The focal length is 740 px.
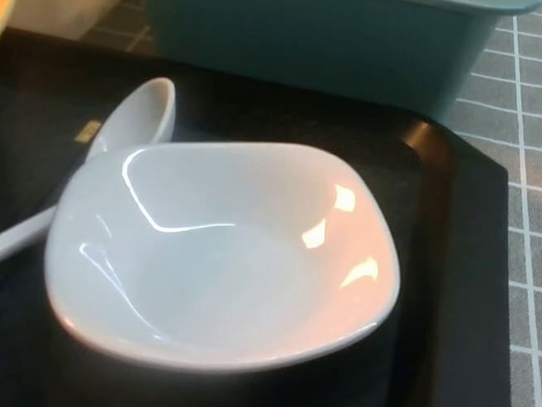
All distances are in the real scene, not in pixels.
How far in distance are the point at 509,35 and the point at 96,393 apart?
44.3 cm

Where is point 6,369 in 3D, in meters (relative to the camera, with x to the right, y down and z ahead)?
(-0.096, 0.061, 0.284)

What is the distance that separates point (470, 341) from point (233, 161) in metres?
0.14

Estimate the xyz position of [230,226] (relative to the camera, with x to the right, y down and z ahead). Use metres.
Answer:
(-0.018, 0.010, 0.341)

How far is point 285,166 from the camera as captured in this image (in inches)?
13.48

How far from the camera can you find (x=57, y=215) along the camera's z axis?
0.29m

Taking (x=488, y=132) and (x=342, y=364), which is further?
(x=488, y=132)

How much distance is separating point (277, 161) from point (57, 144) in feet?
0.42

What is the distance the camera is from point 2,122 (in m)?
0.41

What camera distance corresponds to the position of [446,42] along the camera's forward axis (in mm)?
388

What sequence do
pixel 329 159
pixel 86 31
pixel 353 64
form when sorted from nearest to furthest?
pixel 329 159 < pixel 353 64 < pixel 86 31

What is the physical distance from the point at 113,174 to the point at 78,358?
7.8 centimetres

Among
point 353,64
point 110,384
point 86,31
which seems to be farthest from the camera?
point 86,31

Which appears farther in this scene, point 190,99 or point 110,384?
point 190,99

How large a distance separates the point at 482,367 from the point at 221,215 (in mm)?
140

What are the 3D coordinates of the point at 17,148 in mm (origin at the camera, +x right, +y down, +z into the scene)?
(-128, -28, 397)

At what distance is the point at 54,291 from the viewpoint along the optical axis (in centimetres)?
26.7

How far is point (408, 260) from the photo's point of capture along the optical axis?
341mm

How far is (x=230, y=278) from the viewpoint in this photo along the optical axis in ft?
1.04

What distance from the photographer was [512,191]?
40.7 cm

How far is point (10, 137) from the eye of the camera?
405 millimetres

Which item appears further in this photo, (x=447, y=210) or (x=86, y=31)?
(x=86, y=31)

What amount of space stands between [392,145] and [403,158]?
0.01 metres
